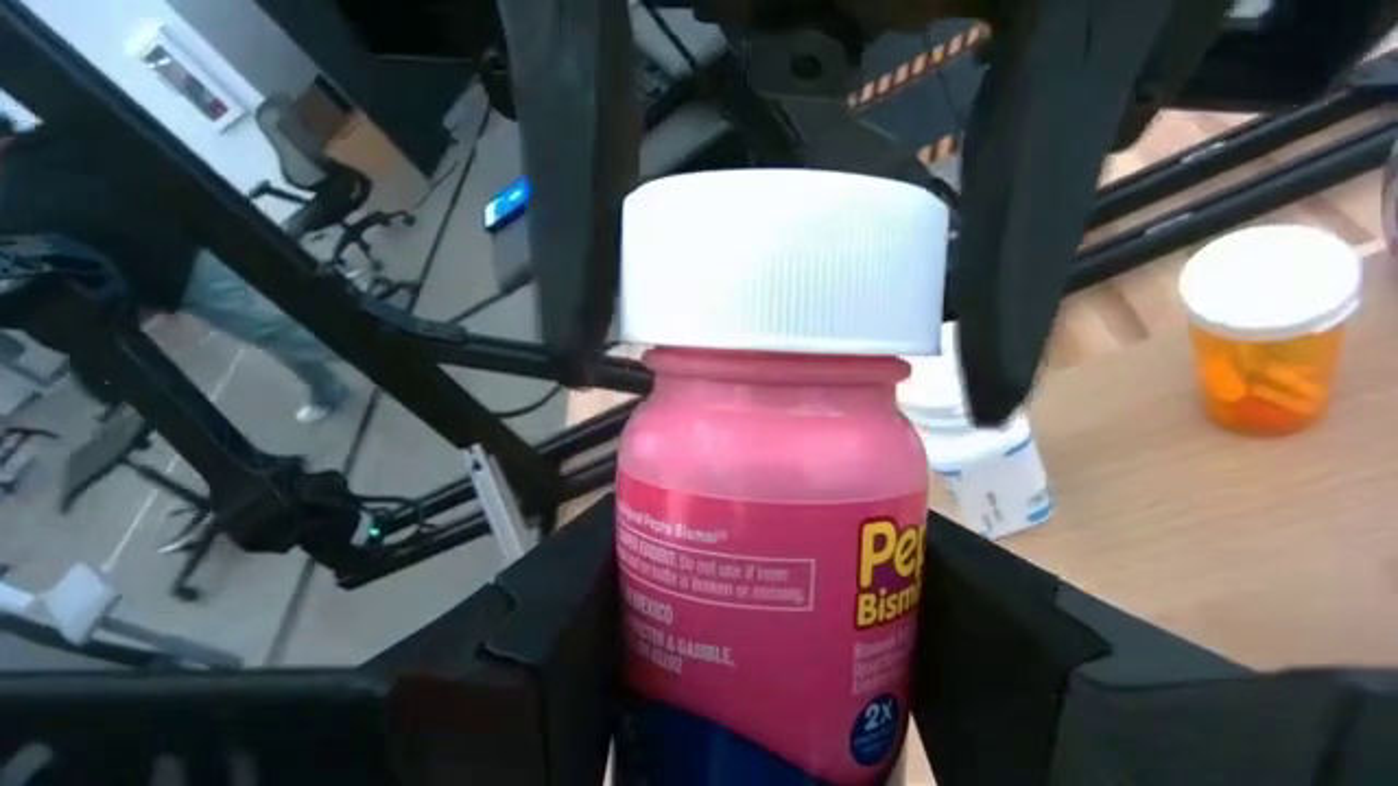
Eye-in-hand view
[request] What is the true length of the white cap, not its size in pixels? (in m)
[reply] 0.037 metres.
[request] From this vantage point, how far off is the white cap? (in m)
[reply] It's 0.072 metres away.
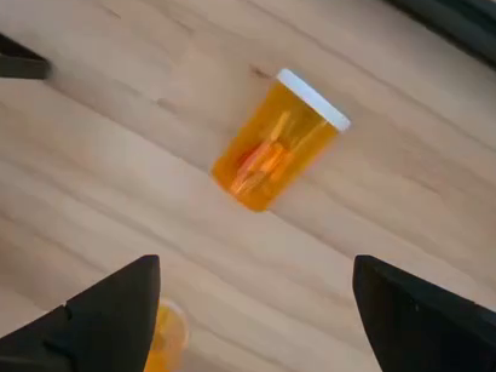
[request] What is the true length of the orange bottle, not its size in pixels? (in m)
[reply] 0.075 metres.
[request] From this vantage point, how far off is the orange bottle? (in m)
[reply] It's 0.226 metres away.
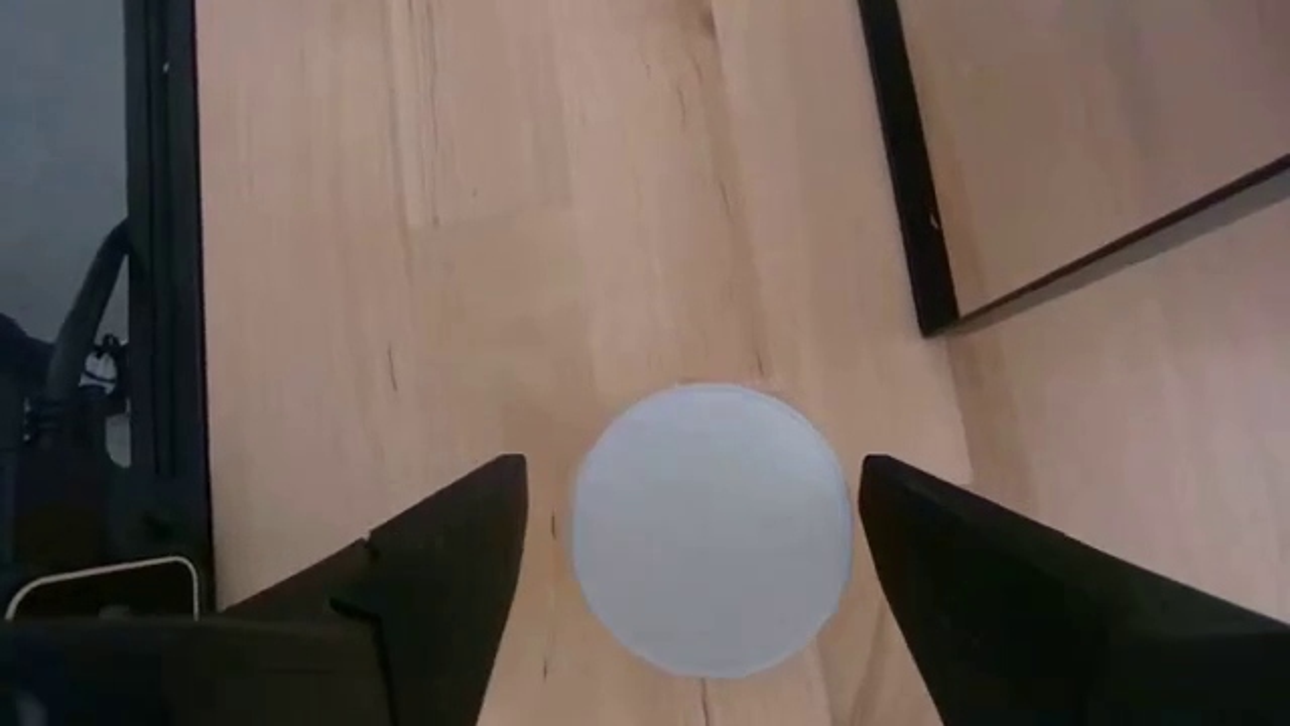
[request] From this vantage point, how far off is the white cap? (in m)
[reply] It's 0.098 metres away.
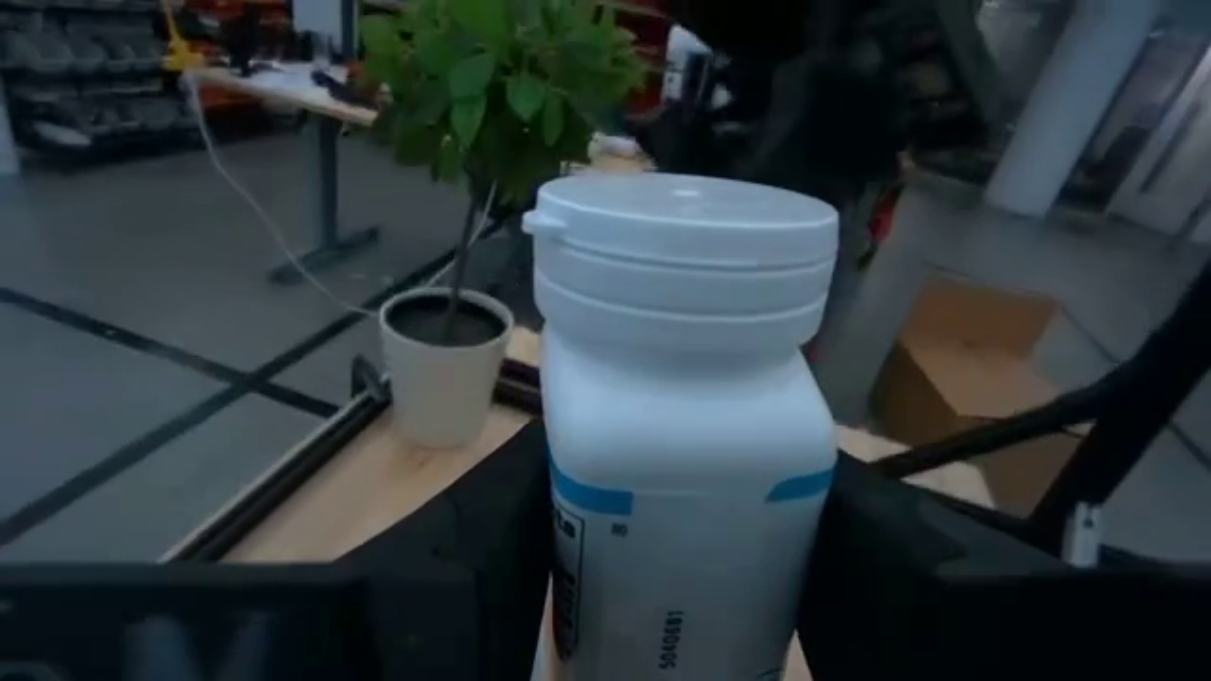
[request] From this vantage point, how far off is the white pot? (in m)
[reply] It's 0.592 metres away.
